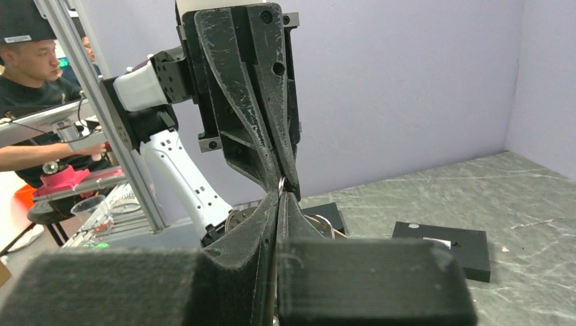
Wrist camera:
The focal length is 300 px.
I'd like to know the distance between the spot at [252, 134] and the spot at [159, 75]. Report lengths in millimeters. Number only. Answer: 228
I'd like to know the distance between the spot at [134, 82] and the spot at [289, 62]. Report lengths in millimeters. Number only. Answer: 306
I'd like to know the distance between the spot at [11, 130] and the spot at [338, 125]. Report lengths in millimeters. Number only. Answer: 801
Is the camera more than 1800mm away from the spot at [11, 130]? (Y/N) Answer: N.
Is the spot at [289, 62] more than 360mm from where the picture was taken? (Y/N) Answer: N.
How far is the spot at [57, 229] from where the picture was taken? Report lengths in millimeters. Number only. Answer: 1458
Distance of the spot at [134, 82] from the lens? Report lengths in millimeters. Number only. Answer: 419
